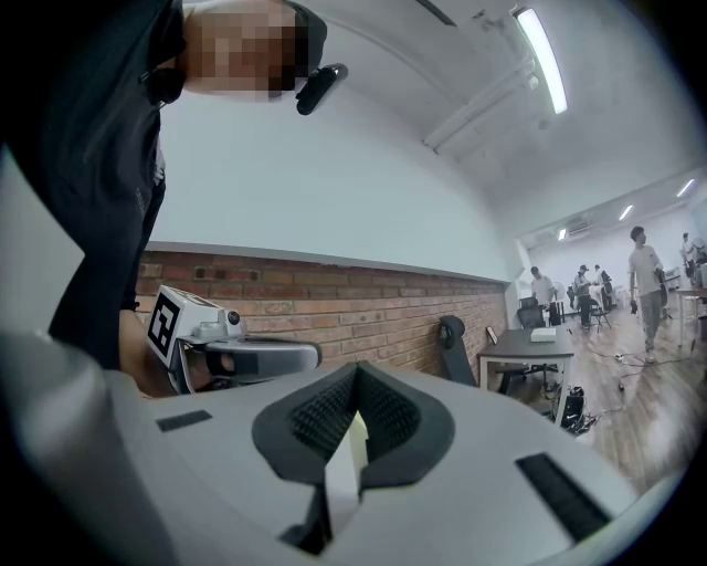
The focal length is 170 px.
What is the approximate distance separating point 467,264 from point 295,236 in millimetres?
1228

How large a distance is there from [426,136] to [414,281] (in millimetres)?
1501

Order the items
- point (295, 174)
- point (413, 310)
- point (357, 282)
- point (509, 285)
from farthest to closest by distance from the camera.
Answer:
point (509, 285) > point (413, 310) > point (357, 282) > point (295, 174)

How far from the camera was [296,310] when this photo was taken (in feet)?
2.01

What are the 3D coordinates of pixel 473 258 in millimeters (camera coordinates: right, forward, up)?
(994, 1237, 189)

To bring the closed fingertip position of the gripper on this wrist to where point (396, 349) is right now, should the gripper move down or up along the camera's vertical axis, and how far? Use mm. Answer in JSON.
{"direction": "down", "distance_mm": 300}

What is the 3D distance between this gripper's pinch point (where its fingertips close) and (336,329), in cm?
59.3

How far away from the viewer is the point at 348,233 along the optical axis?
25.03 inches

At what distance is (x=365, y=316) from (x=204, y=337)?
66.6 cm

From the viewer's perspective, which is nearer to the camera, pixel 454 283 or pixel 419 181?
pixel 419 181

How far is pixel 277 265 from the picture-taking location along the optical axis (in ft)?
1.99

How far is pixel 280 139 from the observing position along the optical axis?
564 millimetres

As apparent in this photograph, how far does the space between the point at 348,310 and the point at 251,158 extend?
0.73 m

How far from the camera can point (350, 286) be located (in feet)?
2.46

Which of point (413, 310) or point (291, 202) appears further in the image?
point (413, 310)

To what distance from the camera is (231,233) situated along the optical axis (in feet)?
1.39

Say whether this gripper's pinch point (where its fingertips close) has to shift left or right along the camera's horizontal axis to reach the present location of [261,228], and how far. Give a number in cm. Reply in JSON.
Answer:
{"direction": "left", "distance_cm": 28.7}

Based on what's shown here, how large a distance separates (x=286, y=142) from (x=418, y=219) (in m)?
0.78

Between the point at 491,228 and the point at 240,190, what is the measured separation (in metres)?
2.65

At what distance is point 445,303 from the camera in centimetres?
111.1

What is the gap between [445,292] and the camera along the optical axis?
1.14 metres

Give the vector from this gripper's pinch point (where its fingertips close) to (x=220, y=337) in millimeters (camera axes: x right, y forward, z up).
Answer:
(-138, 40, -8)

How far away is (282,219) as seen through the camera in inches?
20.23

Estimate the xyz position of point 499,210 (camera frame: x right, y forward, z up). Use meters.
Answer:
(2.344, 2.104, 1.135)

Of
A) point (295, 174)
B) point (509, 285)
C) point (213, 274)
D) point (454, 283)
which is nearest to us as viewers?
point (213, 274)

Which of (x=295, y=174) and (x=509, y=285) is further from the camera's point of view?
(x=509, y=285)

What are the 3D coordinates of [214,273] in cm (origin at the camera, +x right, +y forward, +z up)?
(-48.9, 48.6, 2.4)
